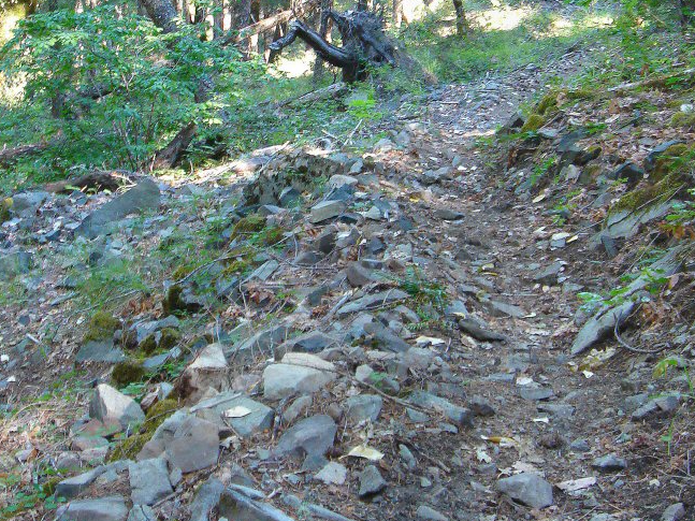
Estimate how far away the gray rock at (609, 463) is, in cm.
285.7
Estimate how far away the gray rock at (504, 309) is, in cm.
427.7
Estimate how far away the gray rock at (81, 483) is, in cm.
312.7
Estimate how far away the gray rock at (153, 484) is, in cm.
293.2
